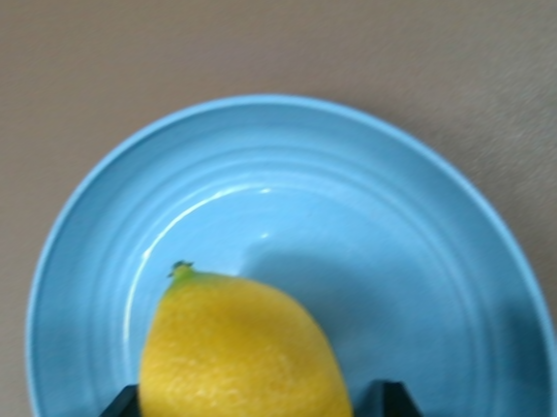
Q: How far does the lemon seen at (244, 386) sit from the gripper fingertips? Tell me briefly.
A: My estimate: 6 centimetres.
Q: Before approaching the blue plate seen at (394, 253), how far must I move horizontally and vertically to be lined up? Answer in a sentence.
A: Shift 5 centimetres to the right and 6 centimetres up.
